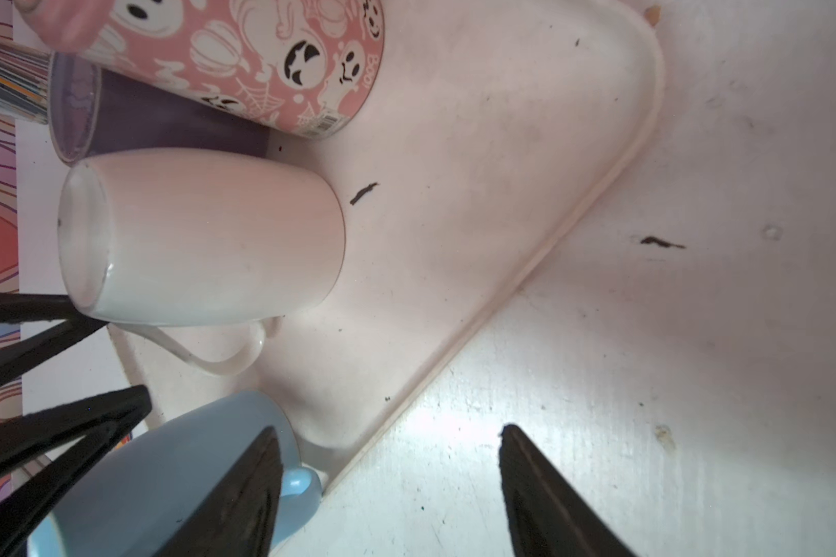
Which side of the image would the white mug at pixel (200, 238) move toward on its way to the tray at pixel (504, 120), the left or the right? Right
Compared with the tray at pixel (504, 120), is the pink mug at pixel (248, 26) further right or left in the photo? Left
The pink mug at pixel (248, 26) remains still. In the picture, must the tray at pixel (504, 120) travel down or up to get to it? Up
